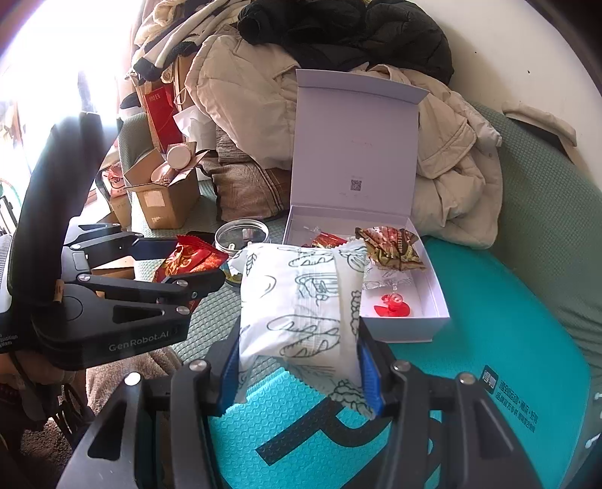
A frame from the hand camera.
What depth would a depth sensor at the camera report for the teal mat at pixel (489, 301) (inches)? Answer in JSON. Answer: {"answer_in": 13}
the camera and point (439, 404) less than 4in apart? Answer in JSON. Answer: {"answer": true}
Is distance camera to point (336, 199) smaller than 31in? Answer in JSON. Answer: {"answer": true}
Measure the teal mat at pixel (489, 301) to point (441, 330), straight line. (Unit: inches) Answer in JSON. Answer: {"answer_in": 6}
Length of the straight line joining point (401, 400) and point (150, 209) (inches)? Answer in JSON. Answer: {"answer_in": 20}
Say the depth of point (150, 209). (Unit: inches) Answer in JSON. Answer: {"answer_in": 16}
